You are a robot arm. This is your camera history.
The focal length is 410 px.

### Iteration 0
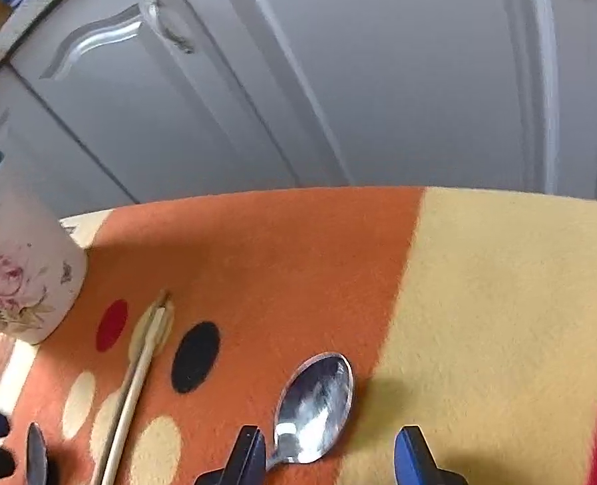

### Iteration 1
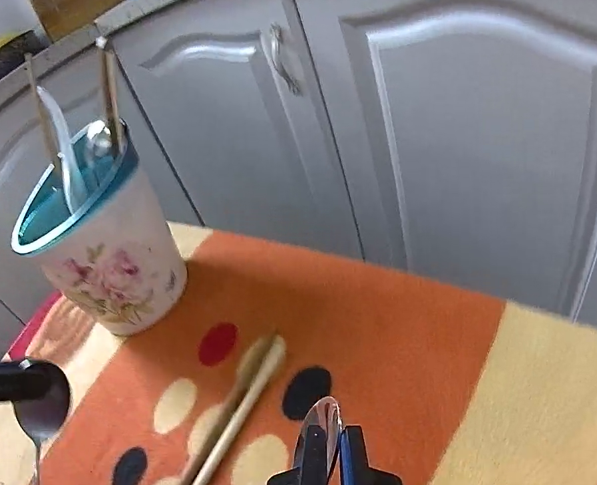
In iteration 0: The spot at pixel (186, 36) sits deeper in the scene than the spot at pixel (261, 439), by 0.376 metres.
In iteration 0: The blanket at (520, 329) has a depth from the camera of 0.131 metres.
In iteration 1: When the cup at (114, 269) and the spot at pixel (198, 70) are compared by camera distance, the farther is the spot at pixel (198, 70).
